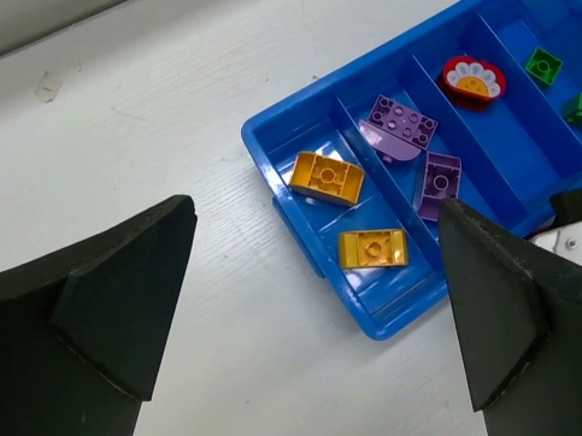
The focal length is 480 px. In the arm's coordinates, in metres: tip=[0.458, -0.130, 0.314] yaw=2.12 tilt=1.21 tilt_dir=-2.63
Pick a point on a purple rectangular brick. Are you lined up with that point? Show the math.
Purple rectangular brick: at (405, 123)
Going straight down, the gripper lands at: (297, 278)
Gap right in the image ≈ 0.100 m
Gap up in the image ≈ 0.142 m
Image right, in the arm's axes = (cos(yaw), sin(yaw)) = (cos(2.12), sin(2.12)) = (-0.522, 0.853)
Image up, in the arm's axes = (-sin(yaw), cos(yaw)) = (-0.853, -0.522)
Move = gap right · image right + gap up · image up = 0.100 · (-0.522, 0.853) + 0.142 · (-0.853, -0.522) = (-0.173, 0.011) m
Target = tip + move = (0.458, -0.130) + (-0.173, 0.011) = (0.285, -0.119) m
Length of the move = √((-0.173)² + 0.011²) = 0.173 m
Lined up (within 0.02 m)? 0.173 ≥ 0.02, so no
